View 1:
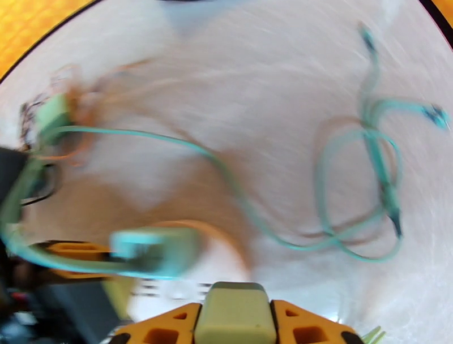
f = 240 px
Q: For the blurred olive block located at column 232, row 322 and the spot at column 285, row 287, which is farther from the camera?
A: The spot at column 285, row 287
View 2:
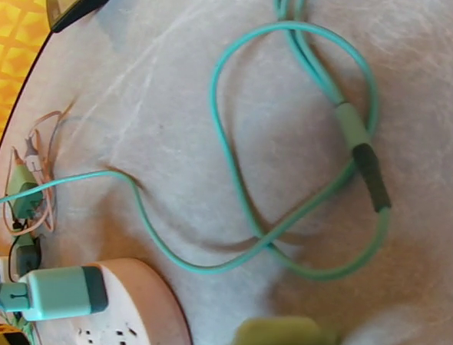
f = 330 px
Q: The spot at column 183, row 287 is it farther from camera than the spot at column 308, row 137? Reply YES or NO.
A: YES
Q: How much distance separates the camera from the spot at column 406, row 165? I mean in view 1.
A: 16.8 cm
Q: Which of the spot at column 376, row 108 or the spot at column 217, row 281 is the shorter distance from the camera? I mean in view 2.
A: The spot at column 376, row 108
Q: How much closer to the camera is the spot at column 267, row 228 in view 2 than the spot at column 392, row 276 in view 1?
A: 2.1 cm
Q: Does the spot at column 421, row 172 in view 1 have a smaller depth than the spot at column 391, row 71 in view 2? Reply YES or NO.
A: NO
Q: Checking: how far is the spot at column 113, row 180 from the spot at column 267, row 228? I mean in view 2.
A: 12.7 cm
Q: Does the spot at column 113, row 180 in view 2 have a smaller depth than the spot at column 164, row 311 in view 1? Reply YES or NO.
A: NO
